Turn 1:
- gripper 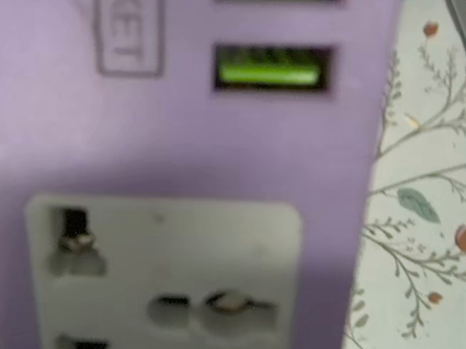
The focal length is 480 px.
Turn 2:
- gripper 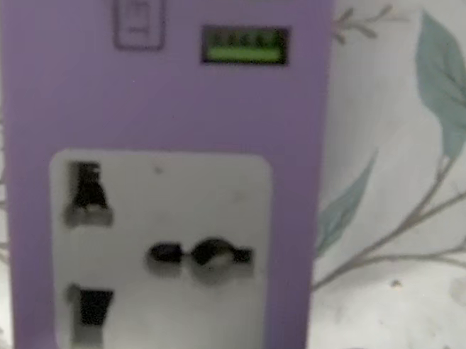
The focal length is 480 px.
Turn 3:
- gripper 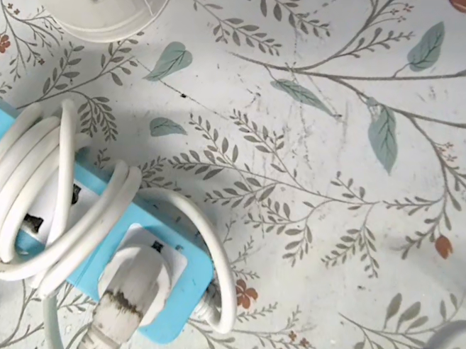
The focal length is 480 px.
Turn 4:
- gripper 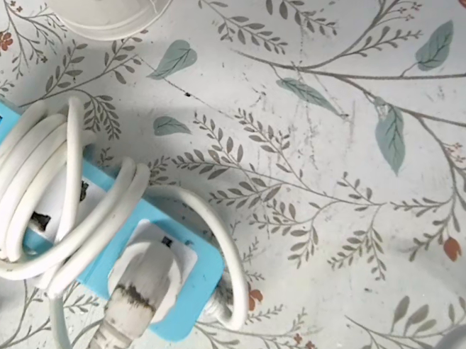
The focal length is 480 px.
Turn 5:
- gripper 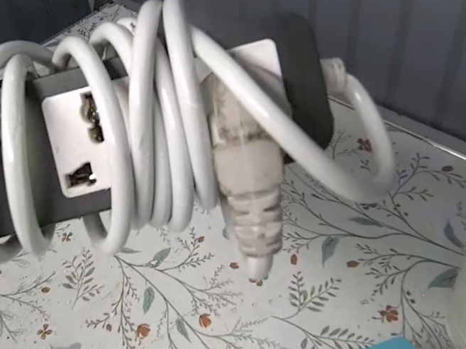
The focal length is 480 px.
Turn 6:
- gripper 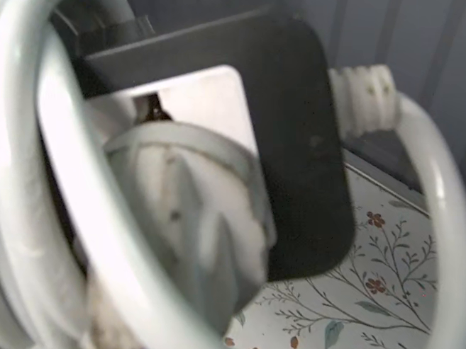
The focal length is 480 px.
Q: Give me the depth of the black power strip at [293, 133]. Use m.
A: ~0.079 m
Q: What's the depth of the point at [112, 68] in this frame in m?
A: ~0.075 m
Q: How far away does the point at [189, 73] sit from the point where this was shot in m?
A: ~0.075 m
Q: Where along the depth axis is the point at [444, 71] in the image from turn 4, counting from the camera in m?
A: ~0.275 m
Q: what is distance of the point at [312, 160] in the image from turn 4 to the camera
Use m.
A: ~0.275 m
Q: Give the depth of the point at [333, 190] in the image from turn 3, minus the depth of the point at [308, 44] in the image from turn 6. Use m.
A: 0.204 m
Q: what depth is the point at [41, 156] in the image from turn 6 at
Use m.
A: ~0.070 m
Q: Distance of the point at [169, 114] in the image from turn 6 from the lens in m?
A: ~0.079 m
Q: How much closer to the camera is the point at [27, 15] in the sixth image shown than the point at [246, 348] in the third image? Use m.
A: 0.203 m
